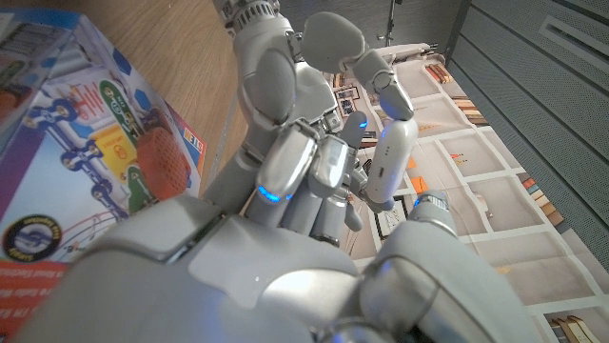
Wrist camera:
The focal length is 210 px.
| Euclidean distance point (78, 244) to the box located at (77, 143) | 0.061 m |
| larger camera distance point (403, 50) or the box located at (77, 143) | point (403, 50) |
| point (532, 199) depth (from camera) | 0.599 m |
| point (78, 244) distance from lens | 0.135 m |
